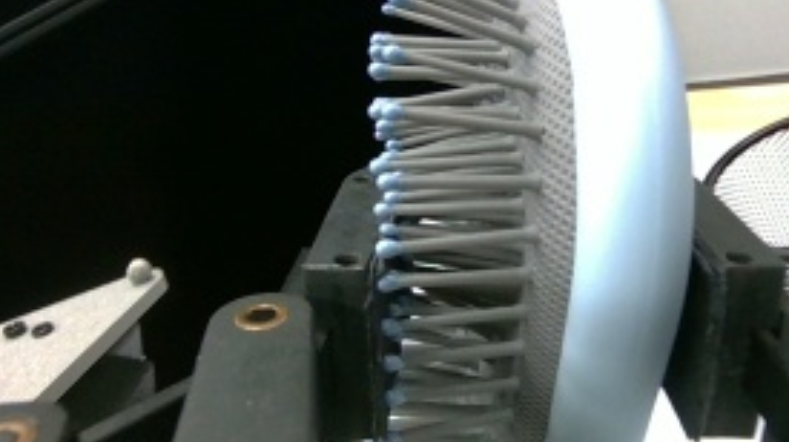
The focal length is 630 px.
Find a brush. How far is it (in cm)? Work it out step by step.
Pixel: (535, 176)
Endpoints: (376, 220), (688, 222)
Size in the image = sqrt((688 - 376)^2 + (222 - 220)^2) = 312 px
Actual size: about 3.9 cm
Distance = focal length * actual size / size in the image = 630 * 3.9 / 312 = 7.9 cm
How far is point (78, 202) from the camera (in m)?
1.17
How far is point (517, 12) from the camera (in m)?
0.09
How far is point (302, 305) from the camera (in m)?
0.07
